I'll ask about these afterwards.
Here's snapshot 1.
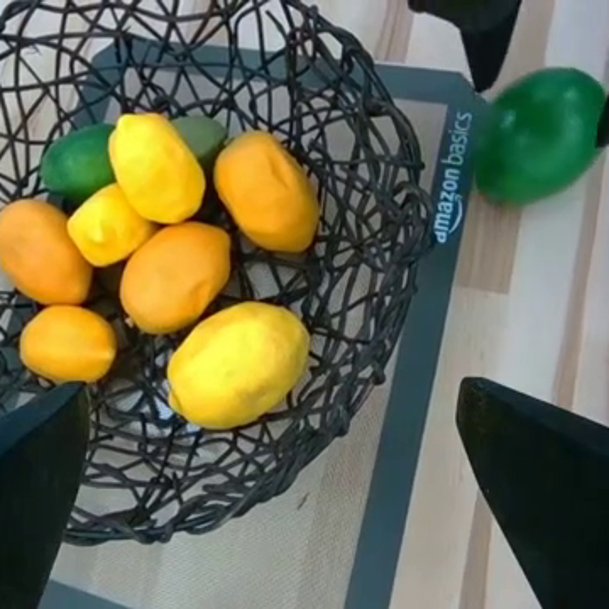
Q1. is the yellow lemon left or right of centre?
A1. left

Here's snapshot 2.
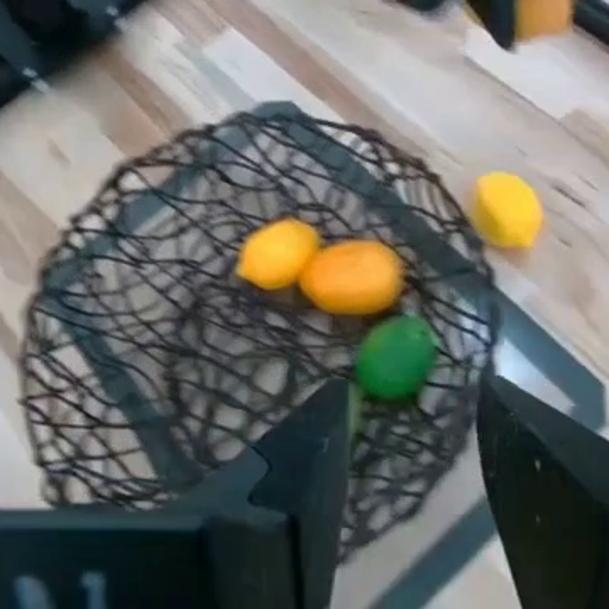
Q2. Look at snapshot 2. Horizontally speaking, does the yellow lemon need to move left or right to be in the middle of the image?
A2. left

